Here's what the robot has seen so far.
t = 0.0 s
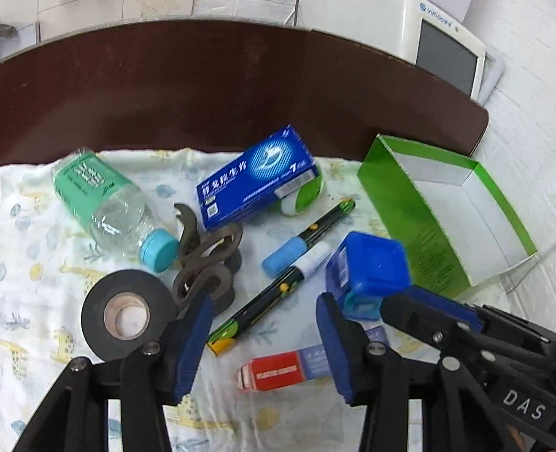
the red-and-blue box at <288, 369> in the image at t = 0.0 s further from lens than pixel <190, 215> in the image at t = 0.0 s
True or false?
false
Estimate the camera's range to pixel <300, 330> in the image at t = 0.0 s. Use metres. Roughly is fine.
0.19 m
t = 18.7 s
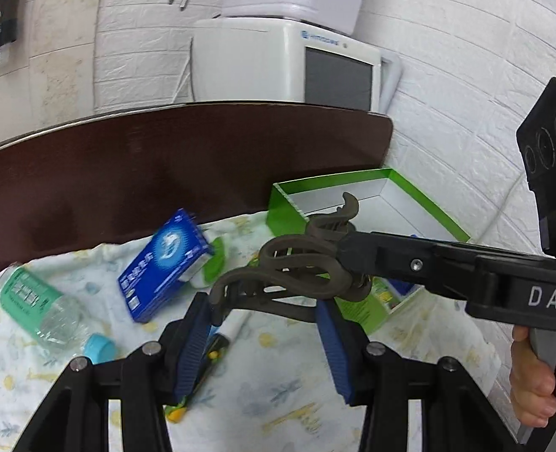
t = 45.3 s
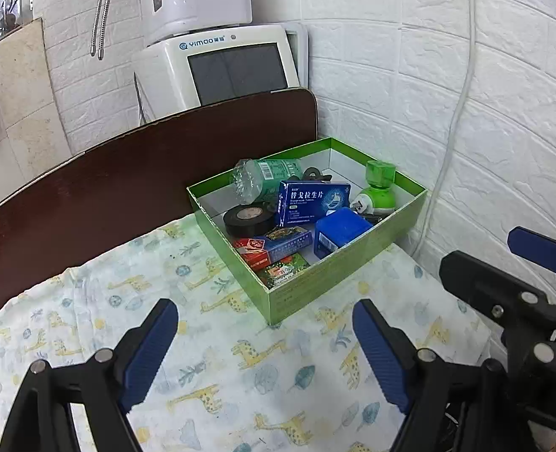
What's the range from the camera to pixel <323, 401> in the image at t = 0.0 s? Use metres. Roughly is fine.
0.15 m
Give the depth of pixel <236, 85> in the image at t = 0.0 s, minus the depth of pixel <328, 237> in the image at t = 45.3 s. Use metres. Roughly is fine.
-0.07 m
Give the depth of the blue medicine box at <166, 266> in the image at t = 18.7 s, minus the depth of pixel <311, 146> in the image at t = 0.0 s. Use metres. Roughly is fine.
-0.08 m
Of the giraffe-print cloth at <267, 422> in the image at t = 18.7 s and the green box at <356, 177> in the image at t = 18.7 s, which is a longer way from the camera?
the green box
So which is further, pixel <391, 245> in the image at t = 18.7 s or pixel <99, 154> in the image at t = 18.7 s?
pixel <99, 154> in the image at t = 18.7 s
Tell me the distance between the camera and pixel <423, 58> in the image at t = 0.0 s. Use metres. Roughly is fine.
0.26 m
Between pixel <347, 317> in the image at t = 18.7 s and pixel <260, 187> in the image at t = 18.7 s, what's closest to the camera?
pixel <347, 317> in the image at t = 18.7 s
